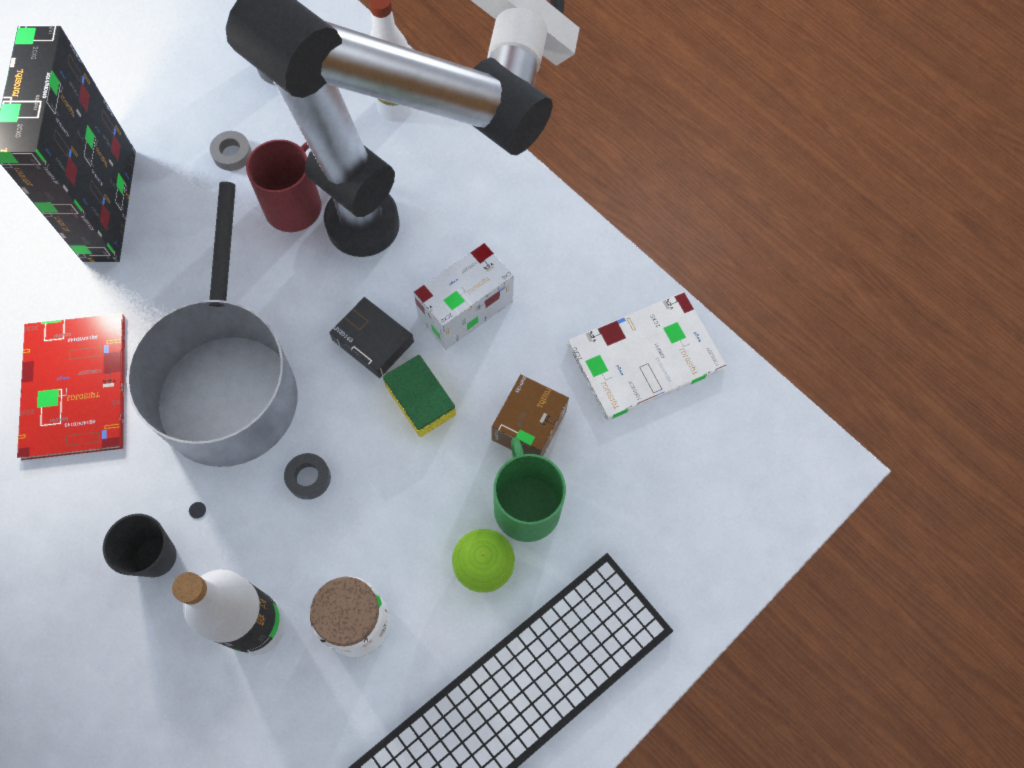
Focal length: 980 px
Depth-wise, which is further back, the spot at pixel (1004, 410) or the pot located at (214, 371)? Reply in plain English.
Measured from the camera, the farther of the spot at pixel (1004, 410) and the pot located at (214, 371) is the spot at pixel (1004, 410).
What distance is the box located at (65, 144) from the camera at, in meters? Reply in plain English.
In camera coordinates, the box located at (65, 144) has a depth of 1.26 m.
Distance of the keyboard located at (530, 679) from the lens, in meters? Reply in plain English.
The camera sees the keyboard located at (530, 679) at a depth of 1.23 m.
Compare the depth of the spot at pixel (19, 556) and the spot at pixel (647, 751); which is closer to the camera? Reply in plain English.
Between the spot at pixel (19, 556) and the spot at pixel (647, 751), the one closer to the camera is the spot at pixel (19, 556).
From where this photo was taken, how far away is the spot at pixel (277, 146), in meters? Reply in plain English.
The spot at pixel (277, 146) appears at a camera distance of 1.40 m.
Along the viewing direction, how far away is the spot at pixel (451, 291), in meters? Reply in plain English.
The picture puts the spot at pixel (451, 291) at a depth of 1.34 m.
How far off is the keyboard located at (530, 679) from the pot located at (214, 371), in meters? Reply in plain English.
Straight-line distance, the pot located at (214, 371) to the keyboard located at (530, 679): 0.61 m.
